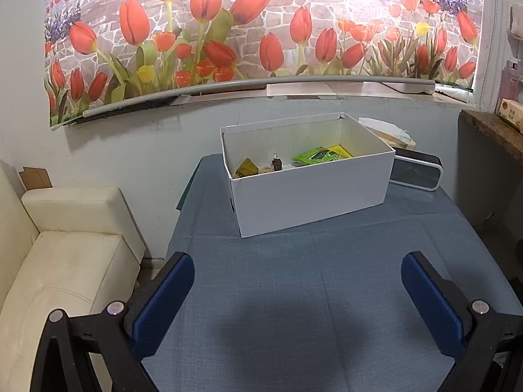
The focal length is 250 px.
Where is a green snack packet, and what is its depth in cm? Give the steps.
Location: (319, 155)
Opposite edges: (292, 159), (336, 152)
Apparent span = sqrt((336 - 292)**2 + (159 - 152)**2) = 45 px
Actual span ~ 9.9 cm
Distance from the camera = focal length * actual span / apparent span = 250 * 9.9 / 45 = 55.0 cm
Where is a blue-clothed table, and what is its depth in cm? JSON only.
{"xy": [305, 306], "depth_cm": 30.6}
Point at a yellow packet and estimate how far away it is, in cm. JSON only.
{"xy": [245, 168], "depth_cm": 51.4}
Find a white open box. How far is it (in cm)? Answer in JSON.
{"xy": [313, 192], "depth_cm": 40.1}
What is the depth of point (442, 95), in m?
0.79
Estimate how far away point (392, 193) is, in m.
0.51
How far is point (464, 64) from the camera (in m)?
0.69
